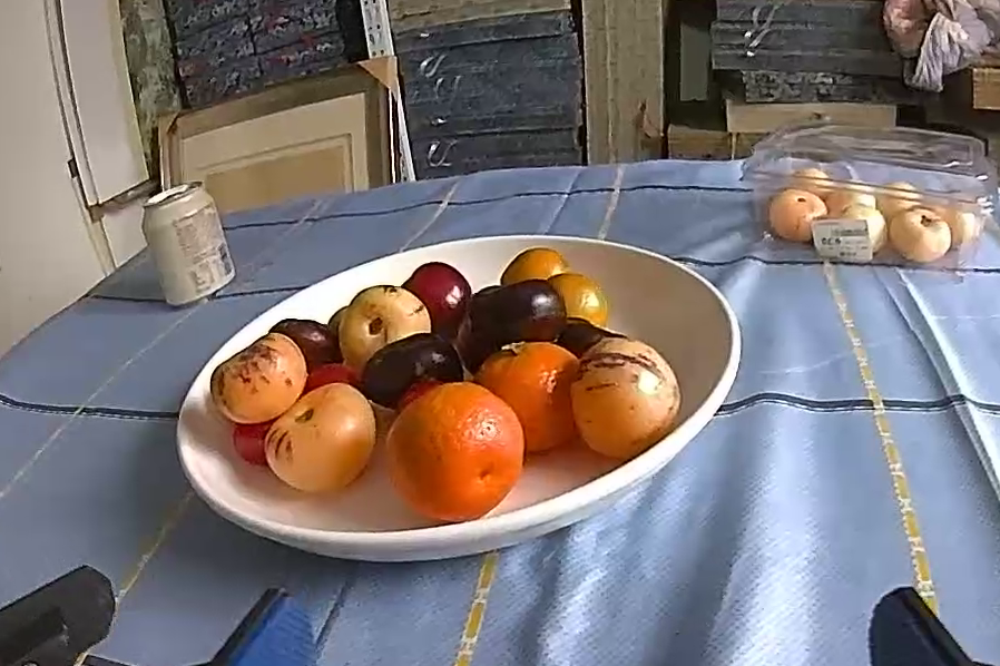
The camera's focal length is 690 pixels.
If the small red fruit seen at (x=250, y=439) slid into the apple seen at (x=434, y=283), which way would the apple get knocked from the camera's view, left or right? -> right
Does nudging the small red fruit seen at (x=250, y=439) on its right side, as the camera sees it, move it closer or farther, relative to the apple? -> farther
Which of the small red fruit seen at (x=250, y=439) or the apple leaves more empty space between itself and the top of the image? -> the small red fruit
